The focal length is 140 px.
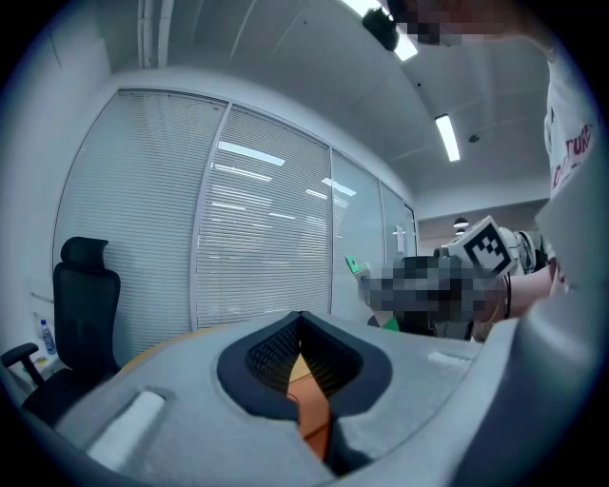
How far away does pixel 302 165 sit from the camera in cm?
125.1

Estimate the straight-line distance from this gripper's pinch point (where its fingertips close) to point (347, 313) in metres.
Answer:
1.57

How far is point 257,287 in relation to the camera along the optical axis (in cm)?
93.1

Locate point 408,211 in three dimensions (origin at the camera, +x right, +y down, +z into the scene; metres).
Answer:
(2.573, -0.751, 3.052)

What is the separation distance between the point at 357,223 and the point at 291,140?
1.15 m

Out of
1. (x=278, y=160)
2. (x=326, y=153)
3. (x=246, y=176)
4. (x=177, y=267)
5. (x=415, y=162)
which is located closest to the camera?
(x=177, y=267)

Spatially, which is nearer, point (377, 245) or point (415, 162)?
point (377, 245)

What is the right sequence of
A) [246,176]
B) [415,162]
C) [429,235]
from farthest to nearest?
[429,235]
[415,162]
[246,176]

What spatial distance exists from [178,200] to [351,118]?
2.71m

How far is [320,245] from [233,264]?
0.74 metres

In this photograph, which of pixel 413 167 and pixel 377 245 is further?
pixel 413 167

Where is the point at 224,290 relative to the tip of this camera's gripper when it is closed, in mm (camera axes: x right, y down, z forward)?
(-511, 252, 697)

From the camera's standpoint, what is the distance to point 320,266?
126.3 centimetres

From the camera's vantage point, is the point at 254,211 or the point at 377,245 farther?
the point at 377,245

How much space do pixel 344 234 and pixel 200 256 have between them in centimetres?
129.1

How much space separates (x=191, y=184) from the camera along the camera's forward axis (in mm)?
739

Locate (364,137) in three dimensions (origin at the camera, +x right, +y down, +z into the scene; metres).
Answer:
(1.064, -1.844, 2.087)

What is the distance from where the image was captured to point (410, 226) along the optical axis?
298.8cm

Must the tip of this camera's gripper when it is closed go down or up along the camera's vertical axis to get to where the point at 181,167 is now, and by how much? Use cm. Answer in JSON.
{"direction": "up", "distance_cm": 53.3}

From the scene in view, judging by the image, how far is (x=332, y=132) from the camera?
1602 millimetres

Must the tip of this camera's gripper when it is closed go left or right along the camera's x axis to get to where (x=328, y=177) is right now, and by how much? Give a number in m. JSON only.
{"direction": "right", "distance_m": 0.251}

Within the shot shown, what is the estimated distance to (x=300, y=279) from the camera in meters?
1.13

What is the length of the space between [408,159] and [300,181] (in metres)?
3.35

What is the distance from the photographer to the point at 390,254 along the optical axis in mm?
2107

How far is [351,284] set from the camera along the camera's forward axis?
1.48 meters

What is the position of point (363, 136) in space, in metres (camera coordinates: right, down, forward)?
(1.013, -1.828, 2.052)

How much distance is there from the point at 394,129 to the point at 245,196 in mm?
3091
